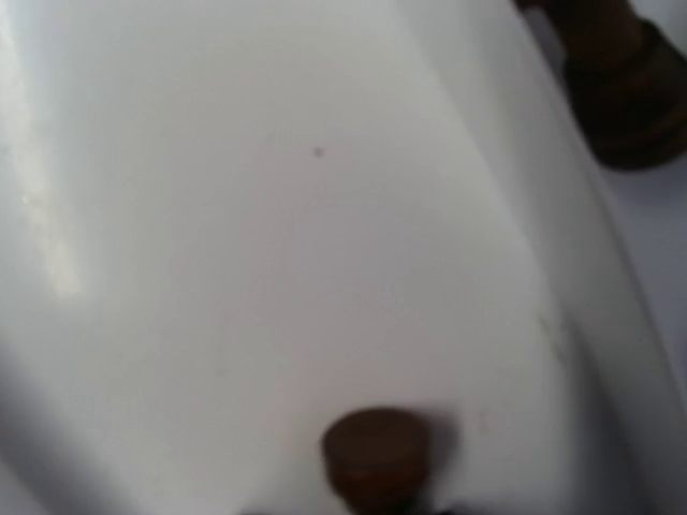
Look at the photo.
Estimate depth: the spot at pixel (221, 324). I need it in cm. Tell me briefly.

Approximately 8.1 cm.

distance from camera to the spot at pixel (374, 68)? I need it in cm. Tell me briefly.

I'd say 7.4 cm.

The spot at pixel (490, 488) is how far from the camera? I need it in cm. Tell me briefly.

Estimated at 9.2 cm.

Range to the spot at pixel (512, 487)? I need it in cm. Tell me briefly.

The depth is 9.2 cm.

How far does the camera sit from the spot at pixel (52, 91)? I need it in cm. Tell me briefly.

Close to 7.3 cm.

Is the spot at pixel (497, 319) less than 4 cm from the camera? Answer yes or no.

no

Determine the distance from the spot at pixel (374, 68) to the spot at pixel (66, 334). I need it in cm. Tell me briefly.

Close to 6.3 cm.

